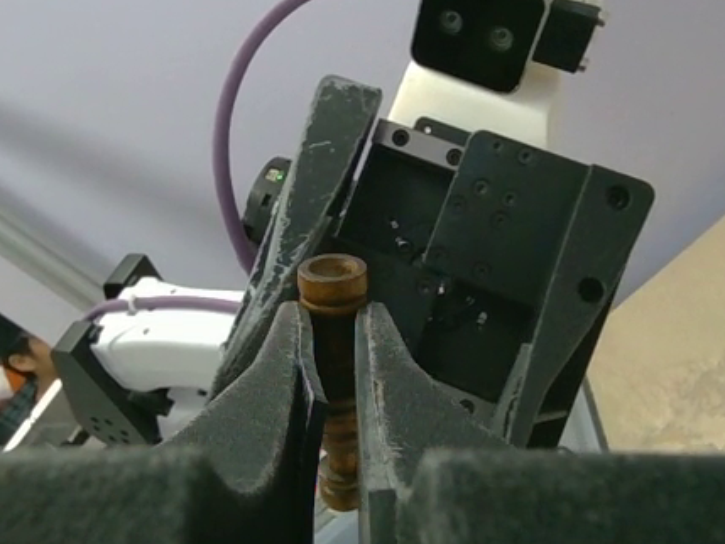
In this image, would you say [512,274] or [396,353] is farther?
[512,274]

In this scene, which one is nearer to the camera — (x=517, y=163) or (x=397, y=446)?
(x=397, y=446)

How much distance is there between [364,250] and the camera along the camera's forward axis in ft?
0.801

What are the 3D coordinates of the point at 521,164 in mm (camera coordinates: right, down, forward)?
(51, -35, 238)

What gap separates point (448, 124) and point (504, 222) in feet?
0.137

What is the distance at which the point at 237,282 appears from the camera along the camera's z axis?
30.70 inches

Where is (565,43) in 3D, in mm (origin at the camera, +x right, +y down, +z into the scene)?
(68, -77, 246)

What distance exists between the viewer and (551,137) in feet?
0.858

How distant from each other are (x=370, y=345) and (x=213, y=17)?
60.3 centimetres

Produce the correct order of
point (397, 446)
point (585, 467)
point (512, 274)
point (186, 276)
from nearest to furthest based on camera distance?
point (585, 467) → point (397, 446) → point (512, 274) → point (186, 276)

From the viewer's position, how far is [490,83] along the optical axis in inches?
9.91

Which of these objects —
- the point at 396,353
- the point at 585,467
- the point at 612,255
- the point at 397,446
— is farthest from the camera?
the point at 612,255

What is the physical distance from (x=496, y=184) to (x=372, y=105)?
0.048 meters

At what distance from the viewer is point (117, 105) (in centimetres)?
70.2

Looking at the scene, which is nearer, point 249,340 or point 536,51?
point 249,340

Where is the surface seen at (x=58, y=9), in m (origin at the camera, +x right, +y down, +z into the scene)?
(-0.283, -0.244, 0.662)

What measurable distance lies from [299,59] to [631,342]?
39.5 cm

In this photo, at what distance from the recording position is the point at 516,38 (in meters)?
0.239

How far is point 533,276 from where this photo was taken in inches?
9.32

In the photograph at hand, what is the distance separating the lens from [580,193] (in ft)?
0.745

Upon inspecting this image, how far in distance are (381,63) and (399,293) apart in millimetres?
454

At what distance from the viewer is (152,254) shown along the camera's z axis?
2.557 ft

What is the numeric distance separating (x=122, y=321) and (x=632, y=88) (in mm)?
474
